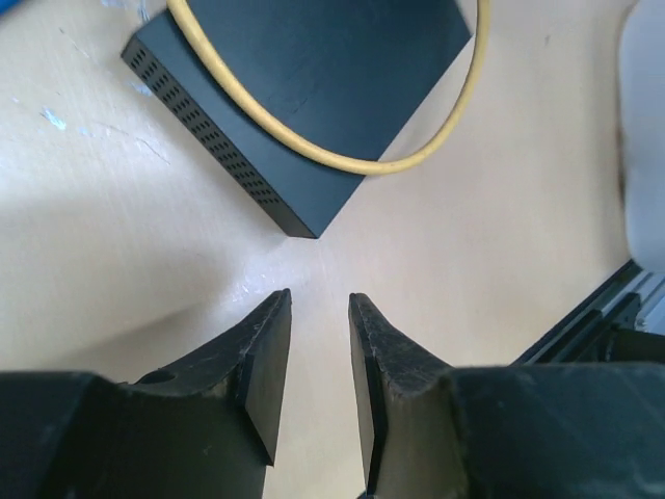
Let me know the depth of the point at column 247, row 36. The estimated depth of the point at column 247, row 36 from the camera is 0.150 metres.
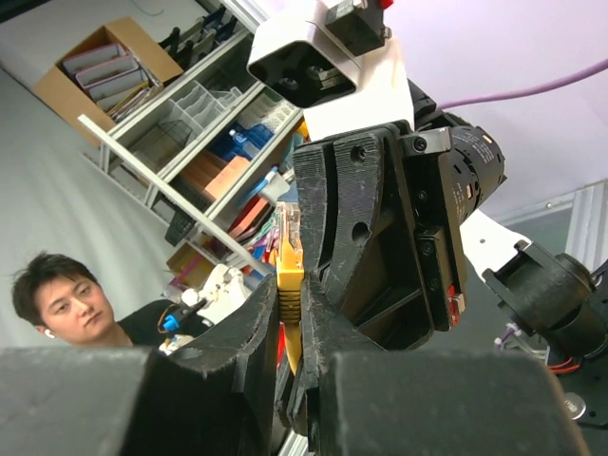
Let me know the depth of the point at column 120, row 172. The estimated depth of the point at column 120, row 172 from the camera is 2.129 metres.
